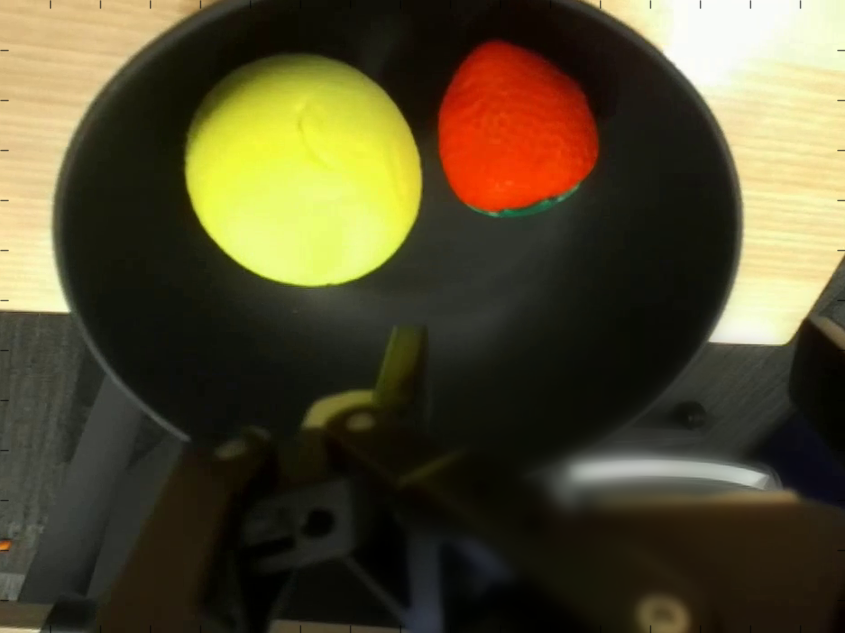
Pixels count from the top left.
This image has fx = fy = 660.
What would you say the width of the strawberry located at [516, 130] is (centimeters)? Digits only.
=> 4.2
